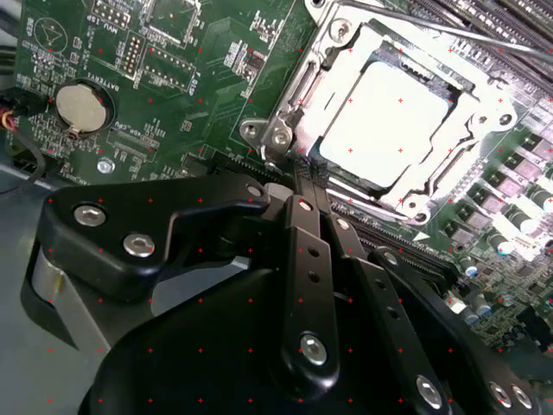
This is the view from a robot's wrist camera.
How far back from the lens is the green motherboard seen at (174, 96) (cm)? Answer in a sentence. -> In this image, the depth of the green motherboard seen at (174, 96) is roughly 14.2 cm.
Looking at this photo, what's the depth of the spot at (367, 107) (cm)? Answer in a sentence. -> From the viewpoint of this photo, the spot at (367, 107) is 13.6 cm away.
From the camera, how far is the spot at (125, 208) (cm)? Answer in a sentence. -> In camera coordinates, the spot at (125, 208) has a depth of 7.9 cm.
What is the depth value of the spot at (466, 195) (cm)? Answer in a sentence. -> The spot at (466, 195) has a depth from the camera of 16.4 cm.
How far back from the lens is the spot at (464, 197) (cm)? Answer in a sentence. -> From the look of it, the spot at (464, 197) is 16.5 cm from the camera.
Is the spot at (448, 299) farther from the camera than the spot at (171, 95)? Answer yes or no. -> Yes.
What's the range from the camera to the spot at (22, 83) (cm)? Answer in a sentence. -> Measured from the camera, the spot at (22, 83) is 14.0 cm away.
